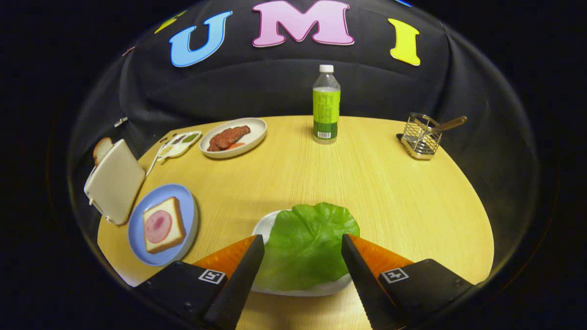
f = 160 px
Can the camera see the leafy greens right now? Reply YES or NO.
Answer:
YES
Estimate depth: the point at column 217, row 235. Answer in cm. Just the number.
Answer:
20.3
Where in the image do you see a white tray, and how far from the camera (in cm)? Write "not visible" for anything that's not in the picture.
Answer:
column 263, row 226, 19.9 centimeters
